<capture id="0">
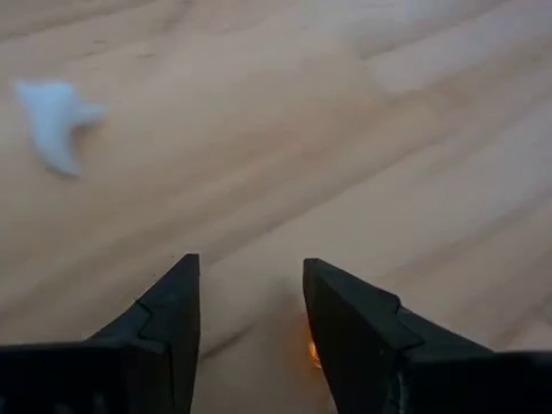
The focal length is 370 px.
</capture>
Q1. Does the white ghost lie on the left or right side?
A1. left

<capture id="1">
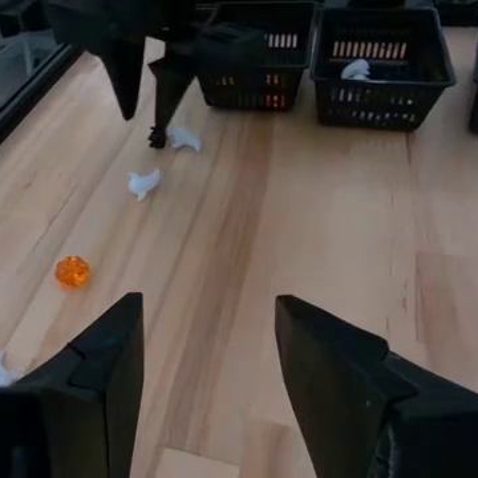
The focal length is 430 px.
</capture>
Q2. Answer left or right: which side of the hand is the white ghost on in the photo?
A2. left

